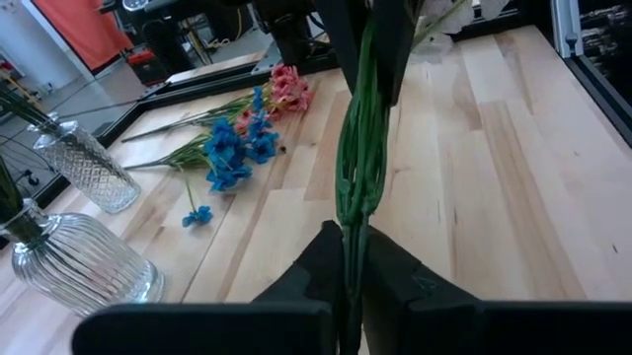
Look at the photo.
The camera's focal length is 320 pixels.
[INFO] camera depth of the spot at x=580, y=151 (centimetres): 26.2
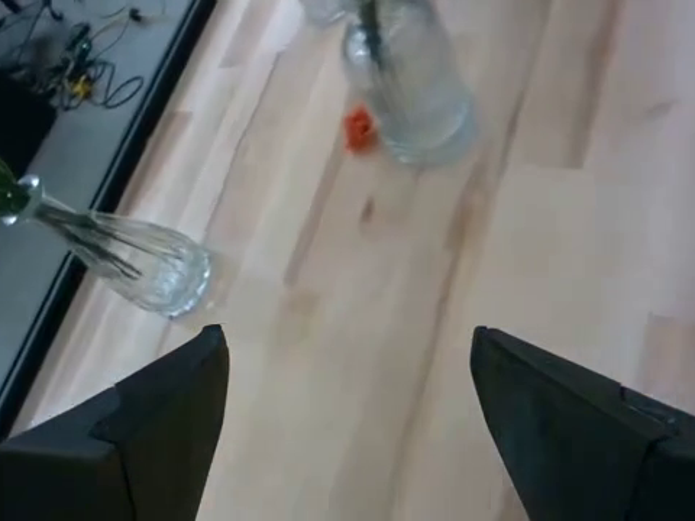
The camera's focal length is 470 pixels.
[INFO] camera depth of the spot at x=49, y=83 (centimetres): 253.3
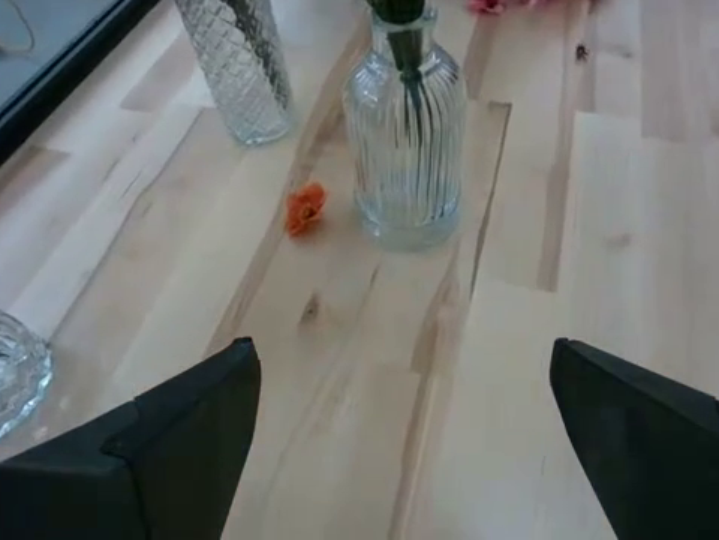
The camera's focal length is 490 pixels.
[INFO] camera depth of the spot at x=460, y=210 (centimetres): 29.8
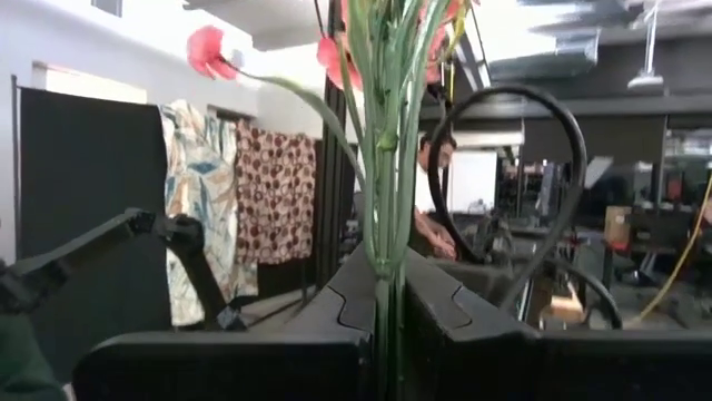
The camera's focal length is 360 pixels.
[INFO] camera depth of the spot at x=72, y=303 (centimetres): 207.7
